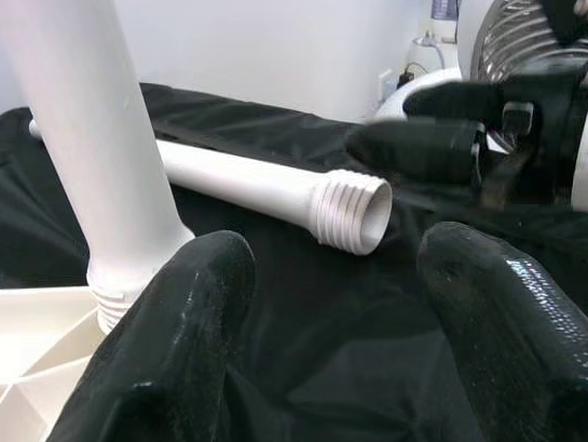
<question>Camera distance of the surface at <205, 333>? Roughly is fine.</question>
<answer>Close to 7 centimetres.</answer>
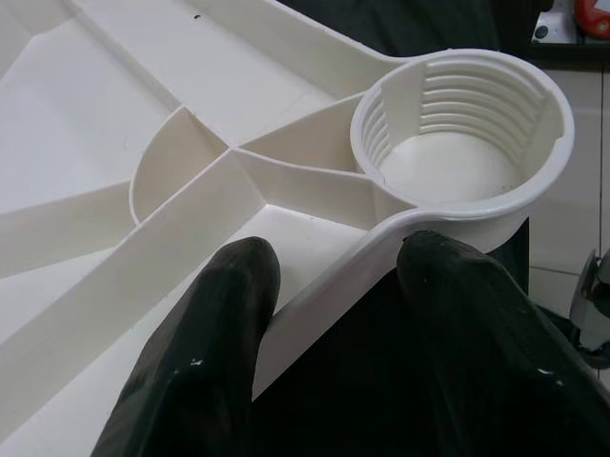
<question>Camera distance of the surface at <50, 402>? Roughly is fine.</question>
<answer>Close to 12 centimetres.</answer>
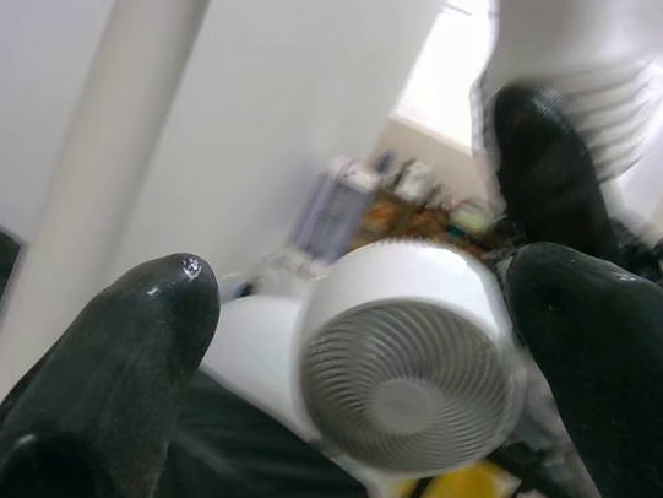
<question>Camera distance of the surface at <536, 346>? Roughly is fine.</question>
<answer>Close to 9 centimetres.</answer>
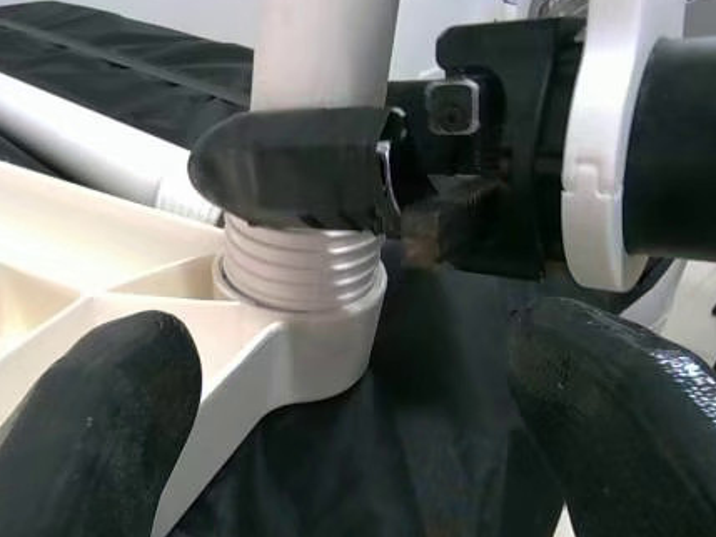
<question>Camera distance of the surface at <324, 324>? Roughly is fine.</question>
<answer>Close to 19 centimetres.</answer>
